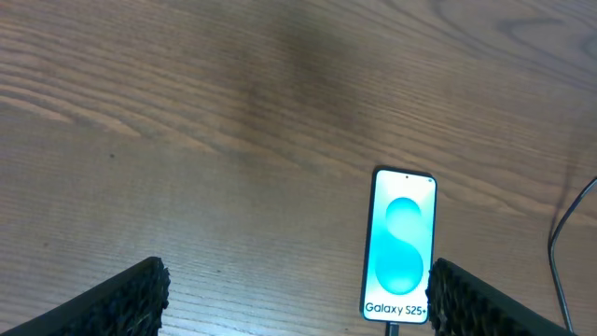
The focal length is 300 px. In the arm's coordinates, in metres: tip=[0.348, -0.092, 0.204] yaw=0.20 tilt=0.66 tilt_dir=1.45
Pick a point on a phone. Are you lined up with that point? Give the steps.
Phone: at (401, 228)
Going straight down, the gripper lands at: (249, 236)
Error right in the picture ≈ 0.160 m
Error up in the picture ≈ 0.008 m
Picture right, in the arm's axes = (cos(yaw), sin(yaw)) = (cos(0.20), sin(0.20)) = (0.980, 0.199)
Picture up, in the arm's axes = (-sin(yaw), cos(yaw)) = (-0.199, 0.980)
Move = error right * picture right + error up * picture up = 0.160 * (0.980, 0.199) + 0.008 * (-0.199, 0.980) = (0.155, 0.040) m
Target = tip + move = (0.348, -0.092) + (0.155, 0.040) = (0.503, -0.052) m
Length of the move = sqrt(0.155^2 + 0.040^2) = 0.160 m
Lined up (within 0.02 m)? 0.160 >= 0.02, so no
